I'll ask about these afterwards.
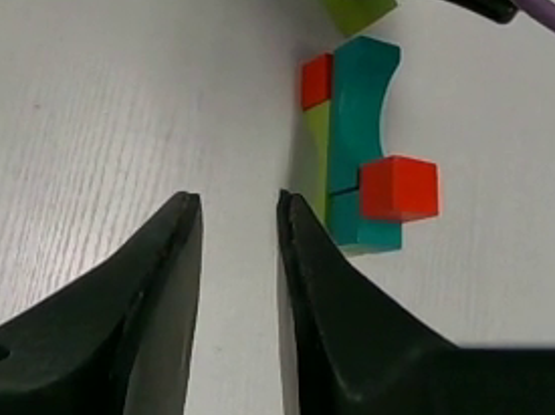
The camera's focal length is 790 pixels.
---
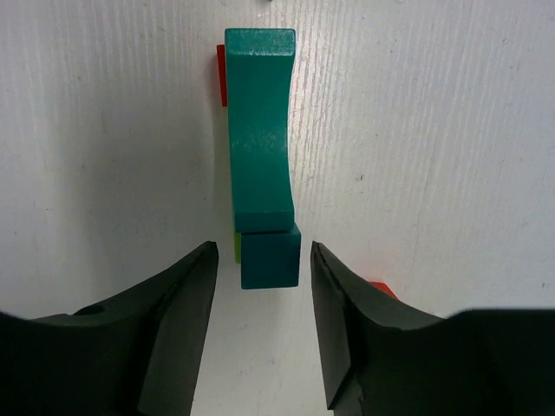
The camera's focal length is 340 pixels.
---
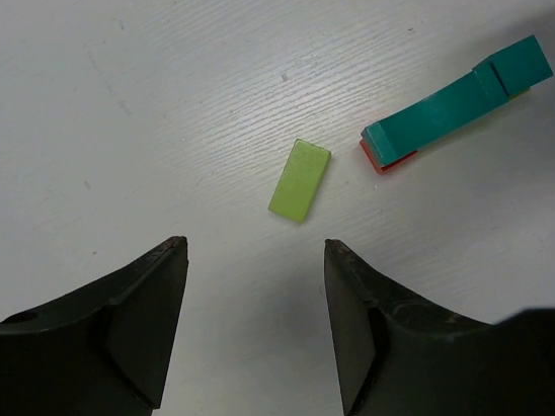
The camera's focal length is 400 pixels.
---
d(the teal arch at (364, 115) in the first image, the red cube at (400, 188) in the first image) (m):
0.054
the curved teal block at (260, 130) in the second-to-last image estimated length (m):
0.074
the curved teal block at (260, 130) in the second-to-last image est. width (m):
0.023
